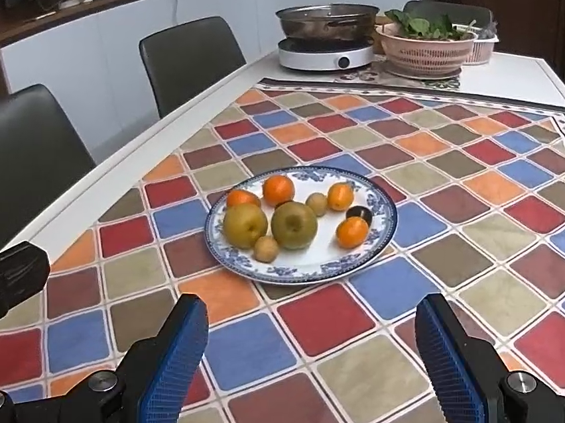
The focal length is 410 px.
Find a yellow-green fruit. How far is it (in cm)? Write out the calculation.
Pixel: (292, 220)
Edges: (271, 225), (317, 225)
Span in pixels = 317 − 271 = 46 px
True span ≈ 4.7 cm
Depth = focal length × true span ÷ span in pixels = 410 × 4.7 ÷ 46 = 41.9 cm
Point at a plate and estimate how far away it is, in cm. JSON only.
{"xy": [321, 262], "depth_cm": 41.0}
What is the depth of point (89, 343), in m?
0.330
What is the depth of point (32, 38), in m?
0.887
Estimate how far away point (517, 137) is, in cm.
64.7
